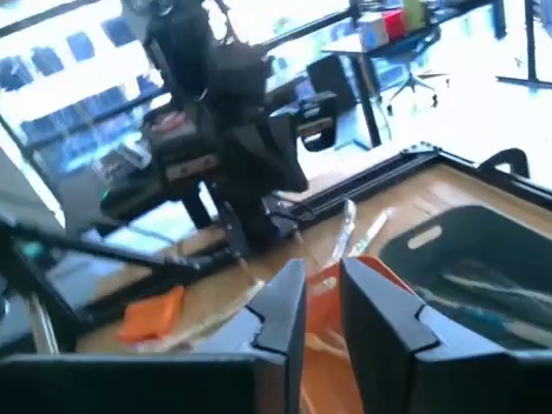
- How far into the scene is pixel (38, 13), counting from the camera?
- 301 centimeters
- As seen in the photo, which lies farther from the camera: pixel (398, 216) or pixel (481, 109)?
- pixel (481, 109)
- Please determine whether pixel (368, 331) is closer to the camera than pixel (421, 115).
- yes
